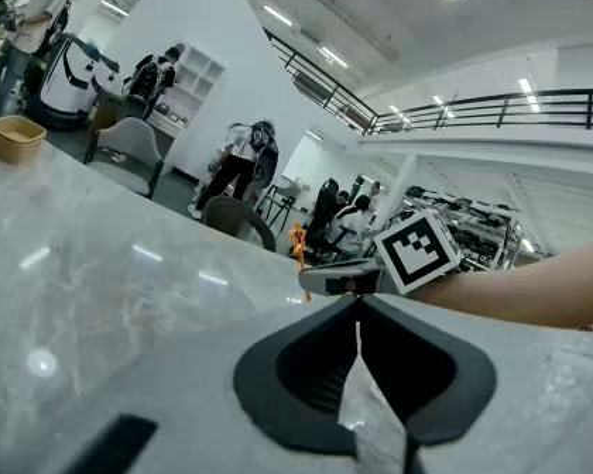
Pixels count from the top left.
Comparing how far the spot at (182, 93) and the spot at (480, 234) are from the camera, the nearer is the spot at (480, 234).
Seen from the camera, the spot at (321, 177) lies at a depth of 630 centimetres.
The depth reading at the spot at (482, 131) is 204 centimetres.
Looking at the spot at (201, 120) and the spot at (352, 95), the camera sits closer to the spot at (201, 120).
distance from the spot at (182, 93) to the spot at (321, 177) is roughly 434 centimetres
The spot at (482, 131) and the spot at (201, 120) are 434 centimetres apart.
